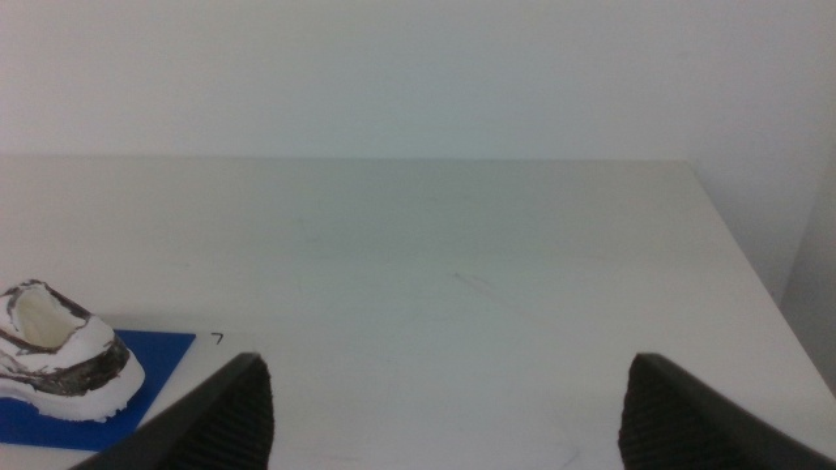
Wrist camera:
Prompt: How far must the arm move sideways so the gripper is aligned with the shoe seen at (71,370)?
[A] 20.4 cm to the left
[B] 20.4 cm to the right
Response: [A] 20.4 cm to the left

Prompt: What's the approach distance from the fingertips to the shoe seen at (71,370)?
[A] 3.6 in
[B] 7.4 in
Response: [B] 7.4 in

